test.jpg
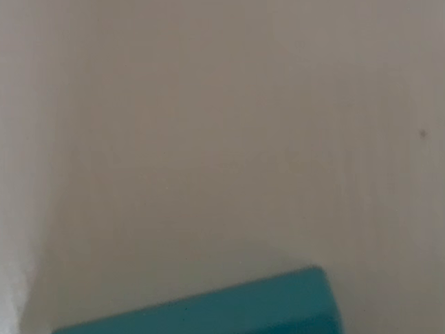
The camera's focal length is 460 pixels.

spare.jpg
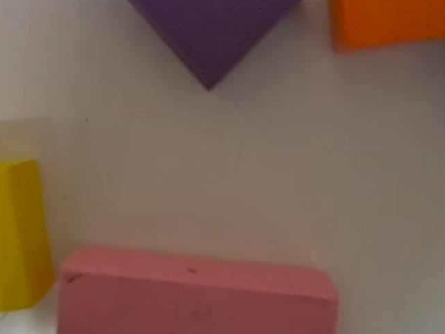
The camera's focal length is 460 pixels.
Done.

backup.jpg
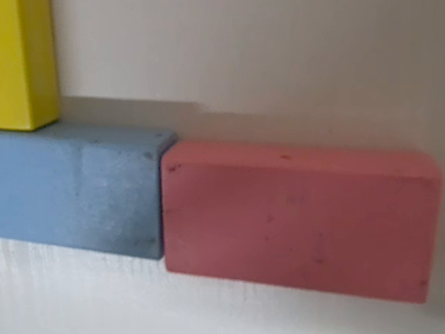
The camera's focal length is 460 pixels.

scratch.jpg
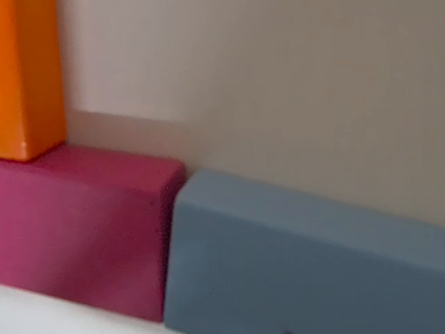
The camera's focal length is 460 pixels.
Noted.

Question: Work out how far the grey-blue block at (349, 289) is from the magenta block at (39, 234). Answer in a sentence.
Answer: It comes to 2.4 inches.

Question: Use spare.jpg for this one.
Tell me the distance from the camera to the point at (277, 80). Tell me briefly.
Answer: About 4.3 inches from the camera.

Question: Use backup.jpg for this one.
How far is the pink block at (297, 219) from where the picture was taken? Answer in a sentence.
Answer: Its depth is about 4.2 inches.

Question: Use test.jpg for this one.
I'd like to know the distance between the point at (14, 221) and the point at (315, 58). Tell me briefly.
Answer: Straight line: 2.6 inches.

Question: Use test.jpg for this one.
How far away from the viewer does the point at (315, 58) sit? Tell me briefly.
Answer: Estimated at 3.4 inches.

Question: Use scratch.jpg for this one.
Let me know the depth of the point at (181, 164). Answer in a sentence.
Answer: It's about 3.7 inches away.

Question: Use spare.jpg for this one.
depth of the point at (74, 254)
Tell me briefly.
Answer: Roughly 4.2 inches from the viewpoint.

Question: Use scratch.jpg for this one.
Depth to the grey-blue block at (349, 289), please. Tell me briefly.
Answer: Maybe 3.2 inches.

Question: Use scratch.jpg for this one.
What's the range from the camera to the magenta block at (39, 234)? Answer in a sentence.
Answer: The magenta block at (39, 234) sits about 3.7 inches away.

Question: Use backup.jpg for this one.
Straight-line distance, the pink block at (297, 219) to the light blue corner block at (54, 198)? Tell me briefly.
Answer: Just about 2.4 inches.

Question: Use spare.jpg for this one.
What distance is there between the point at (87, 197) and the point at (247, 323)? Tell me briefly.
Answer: Best guess: 1.8 inches.

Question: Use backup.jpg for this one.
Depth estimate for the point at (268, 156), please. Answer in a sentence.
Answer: The point at (268, 156) sits about 4.3 inches away.

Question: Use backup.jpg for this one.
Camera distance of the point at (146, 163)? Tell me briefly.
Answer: Approximately 4.3 inches.

